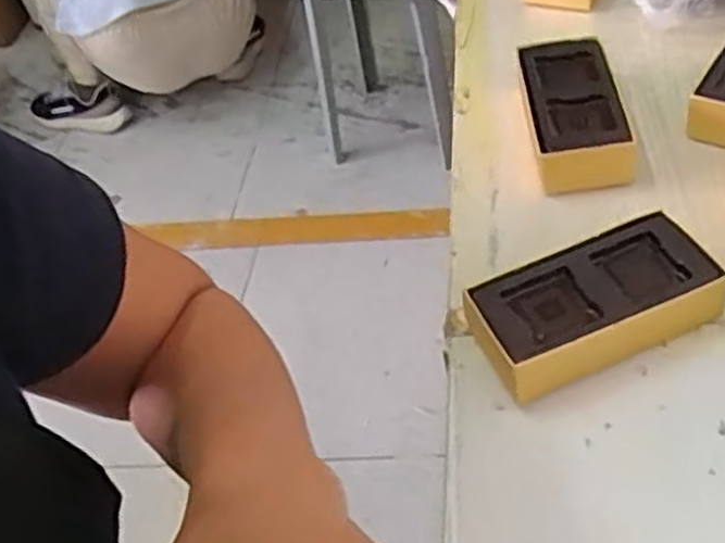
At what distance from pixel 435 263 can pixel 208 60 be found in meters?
0.792

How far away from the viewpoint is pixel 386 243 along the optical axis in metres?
1.551

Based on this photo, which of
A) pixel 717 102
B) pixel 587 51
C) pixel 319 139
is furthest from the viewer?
pixel 319 139

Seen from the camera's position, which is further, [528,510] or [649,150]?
[649,150]

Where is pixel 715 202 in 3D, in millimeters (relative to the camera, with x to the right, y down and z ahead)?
(199, -39, 431)

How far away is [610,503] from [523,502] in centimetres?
3.6

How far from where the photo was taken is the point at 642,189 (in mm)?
451

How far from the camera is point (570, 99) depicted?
476 millimetres

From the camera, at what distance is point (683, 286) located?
0.361 meters

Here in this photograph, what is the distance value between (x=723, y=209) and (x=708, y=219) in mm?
12

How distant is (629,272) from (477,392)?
0.095m

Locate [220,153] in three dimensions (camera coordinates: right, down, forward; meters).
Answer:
(-0.331, -0.281, 1.953)

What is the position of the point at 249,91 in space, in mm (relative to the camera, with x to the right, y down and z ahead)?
(-281, -458, 2077)

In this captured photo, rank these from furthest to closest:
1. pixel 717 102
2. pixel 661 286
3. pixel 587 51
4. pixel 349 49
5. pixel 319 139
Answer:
1. pixel 349 49
2. pixel 319 139
3. pixel 587 51
4. pixel 717 102
5. pixel 661 286

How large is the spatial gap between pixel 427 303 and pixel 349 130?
612mm

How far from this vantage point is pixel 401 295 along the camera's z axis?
4.847 ft

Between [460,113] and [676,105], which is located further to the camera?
[460,113]

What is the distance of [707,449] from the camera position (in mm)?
334

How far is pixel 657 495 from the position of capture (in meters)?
0.327

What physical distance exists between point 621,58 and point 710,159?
0.125 m

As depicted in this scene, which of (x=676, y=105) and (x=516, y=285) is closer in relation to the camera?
(x=516, y=285)

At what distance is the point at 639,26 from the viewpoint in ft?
1.813

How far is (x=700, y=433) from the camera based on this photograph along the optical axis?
13.31 inches
